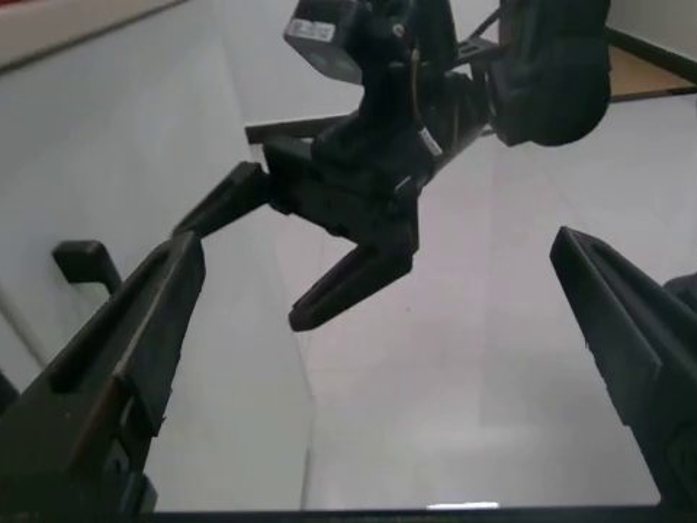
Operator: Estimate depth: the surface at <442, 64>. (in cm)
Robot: Close to 25.3 cm.
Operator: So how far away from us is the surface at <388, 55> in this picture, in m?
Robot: The depth is 0.222 m.
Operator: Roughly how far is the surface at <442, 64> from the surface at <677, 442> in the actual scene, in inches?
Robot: The distance is about 8.7 in.
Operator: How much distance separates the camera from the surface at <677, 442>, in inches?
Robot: The depth is 3.1 in.
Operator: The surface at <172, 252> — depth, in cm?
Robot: 11.2 cm.
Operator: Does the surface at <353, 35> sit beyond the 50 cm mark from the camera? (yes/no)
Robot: no
